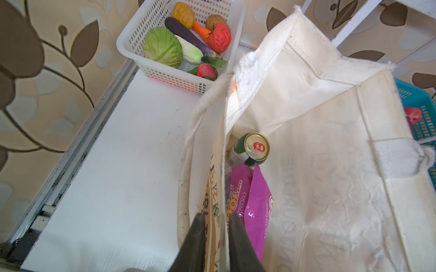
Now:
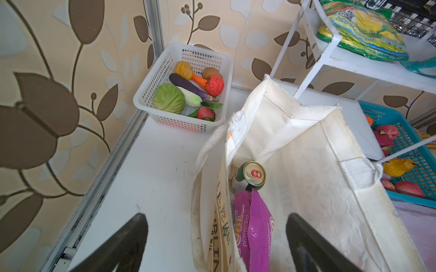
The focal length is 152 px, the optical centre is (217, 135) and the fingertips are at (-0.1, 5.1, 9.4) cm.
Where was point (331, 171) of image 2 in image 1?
[357, 151]
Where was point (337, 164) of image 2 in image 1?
[369, 144]
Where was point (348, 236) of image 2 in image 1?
[362, 228]
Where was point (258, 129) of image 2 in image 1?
[270, 92]
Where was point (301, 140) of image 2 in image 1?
[322, 110]
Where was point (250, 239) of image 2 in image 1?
[246, 219]
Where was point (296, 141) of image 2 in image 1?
[315, 111]
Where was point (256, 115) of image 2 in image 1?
[270, 71]
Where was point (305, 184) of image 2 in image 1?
[317, 164]
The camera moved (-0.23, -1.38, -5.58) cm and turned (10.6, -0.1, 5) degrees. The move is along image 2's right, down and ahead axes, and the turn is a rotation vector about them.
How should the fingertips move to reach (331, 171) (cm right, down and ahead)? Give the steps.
In image 1: (357, 151)
Lens distortion: small
Corrected for the turn = (357, 151) rotated by (-10.6, 0.1, -5) degrees = (364, 167)
Disparity in x = 364 − 331 = 33 px
Pixels from centre = 364 − 217 = 147 px
Depth = (focal length × move right − pixels from centre × move ahead) / disparity = (152 × (-0.23) − 147 × (-5.58)) / 33 = (-34.96 − (-820.26)) / 33 = 785.3 / 33 = 23.8 cm
Right of the camera ≈ 17.9 cm
Down from the camera ≈ 5.2 cm
Offset = (right, down, depth) − fingertips = (17.9, 5.2, 23.8) − (-0.1, 5.1, 9.4) = (18.0, 0.1, 14.4) cm
Between the fingers? no
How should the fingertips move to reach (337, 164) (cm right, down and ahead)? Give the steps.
In image 1: (369, 144)
Lens distortion: small
Corrected for the turn = (369, 144) rotated by (-10.6, 0.1, -5) degrees = (374, 159)
Disparity in x = 374 − 337 = 37 px
Pixels from centre = 374 − 217 = 157 px
Depth = (focal length × move right − pixels from centre × move ahead) / disparity = (152 × (-0.23) − 157 × (-5.58)) / 37 = (-34.96 − (-876.06)) / 37 = 841.1 / 37 = 22.7 cm
Right of the camera ≈ 18.0 cm
Down from the camera ≈ 4.0 cm
Offset = (right, down, depth) − fingertips = (18.0, 4.0, 22.7) − (-0.1, 5.1, 9.4) = (18.1, -1.1, 13.3) cm
Between the fingers? no
